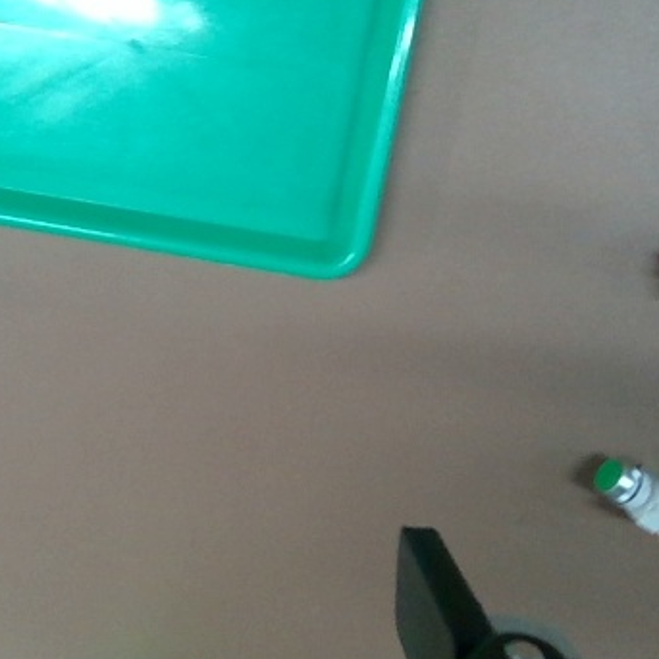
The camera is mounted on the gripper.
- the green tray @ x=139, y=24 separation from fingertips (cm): 38.8
